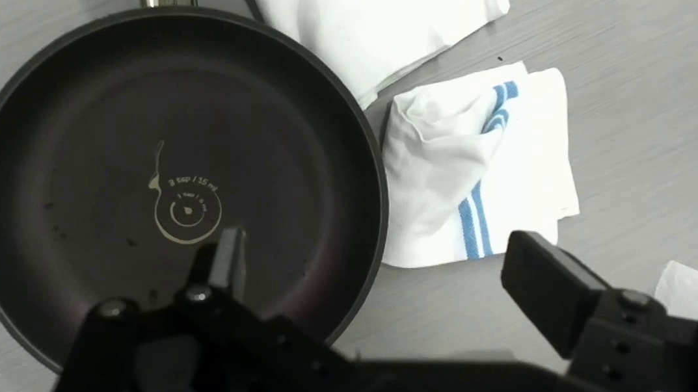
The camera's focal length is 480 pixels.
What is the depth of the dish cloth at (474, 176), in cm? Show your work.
Real span ≈ 15.6 cm
Edges: (463, 77), (483, 256)
Apparent span = √((483 - 463)² + (256 - 77)²) = 180 px
Depth = focal length · real span / apparent span = 480 · 15.6 / 180 = 41.6 cm
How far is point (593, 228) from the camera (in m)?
0.47
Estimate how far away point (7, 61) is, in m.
0.38
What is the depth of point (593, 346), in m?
0.09
